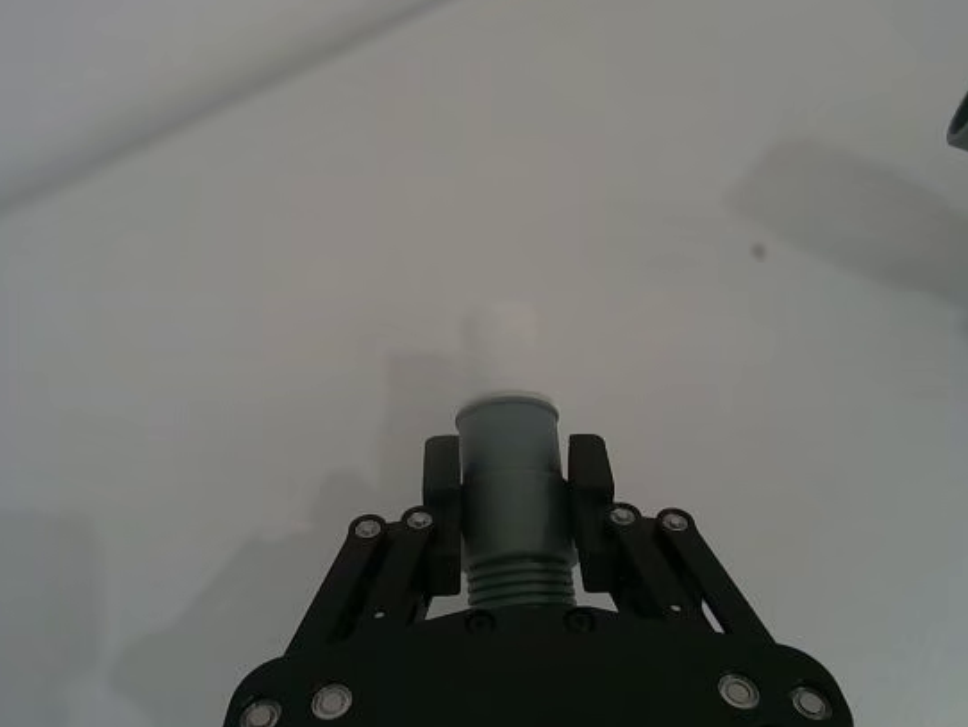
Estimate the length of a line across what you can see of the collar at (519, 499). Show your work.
True span ~ 2.3 cm
Edge pixels: (463, 503), (562, 496)
Span in pixels = sqrt((562 - 463)**2 + (503 - 496)**2) = 99 px
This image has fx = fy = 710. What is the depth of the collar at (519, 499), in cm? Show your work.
Depth = focal length * true span / span in pixels = 710 * 2.3 / 99 = 16.5 cm
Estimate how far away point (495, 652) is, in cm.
10.5
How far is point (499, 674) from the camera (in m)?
0.10
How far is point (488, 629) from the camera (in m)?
0.11
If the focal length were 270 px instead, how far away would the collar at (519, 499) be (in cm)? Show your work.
Depth = focal length * true span / span in pixels = 270 * 2.3 / 99 = 6.3 cm
